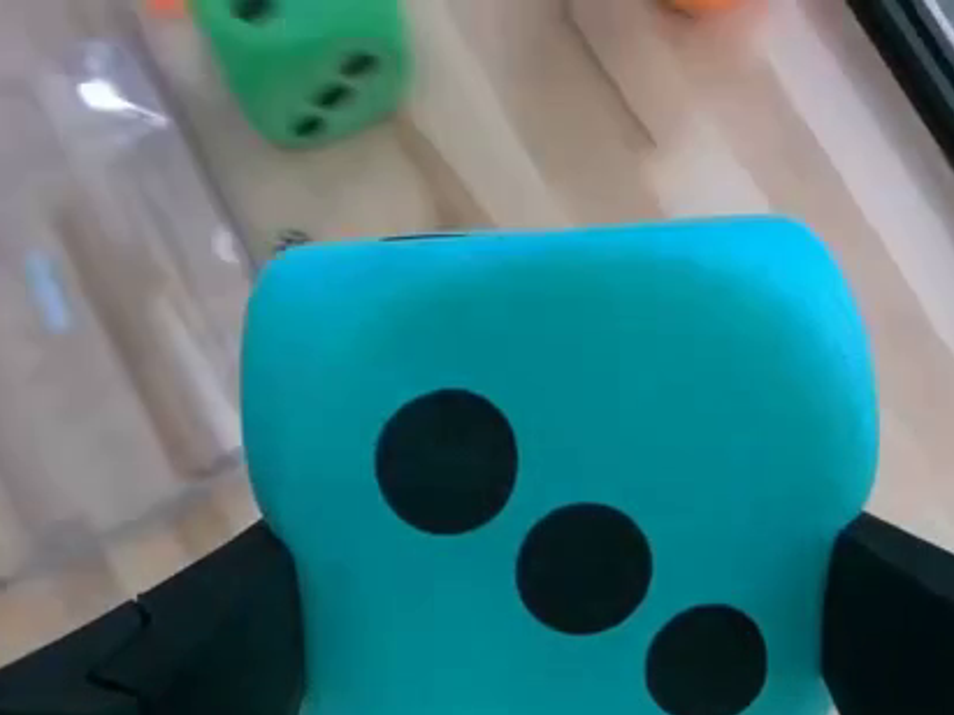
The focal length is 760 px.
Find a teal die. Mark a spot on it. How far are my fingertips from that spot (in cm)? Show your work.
Where the fingertips would meet: pixel (576, 547), depth ≈ 10.9 cm
Teal die: pixel (555, 511), depth ≈ 8.9 cm
Ahead = object depth − fingertip depth = 8.9 − 10.9 = -2.0 cm
Right of the fingertips ≈ -0.4 cm
Down from the fingertips ≈ -0.7 cm
Total distance = √(ahead² + right² + down²) = √((-2.0)² + (-0.4)² + (-0.7)²) = 2.2 cm
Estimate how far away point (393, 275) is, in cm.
8.4
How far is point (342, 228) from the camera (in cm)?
36.3
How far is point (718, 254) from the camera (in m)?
0.085
